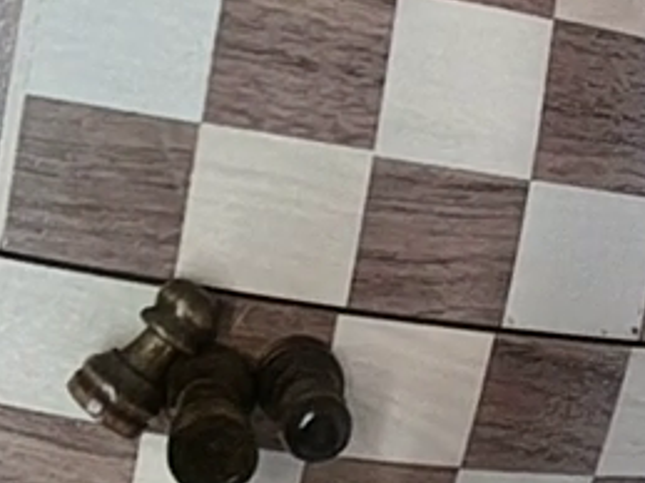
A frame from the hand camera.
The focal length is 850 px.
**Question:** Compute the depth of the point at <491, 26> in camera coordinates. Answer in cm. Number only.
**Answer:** 15.0

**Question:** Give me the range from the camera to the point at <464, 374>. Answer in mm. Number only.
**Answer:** 160

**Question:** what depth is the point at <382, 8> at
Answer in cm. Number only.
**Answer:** 14.6

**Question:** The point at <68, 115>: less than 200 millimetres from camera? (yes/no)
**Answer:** Yes.

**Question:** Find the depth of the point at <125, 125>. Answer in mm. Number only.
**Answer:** 141

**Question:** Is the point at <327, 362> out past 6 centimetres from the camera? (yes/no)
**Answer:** Yes.

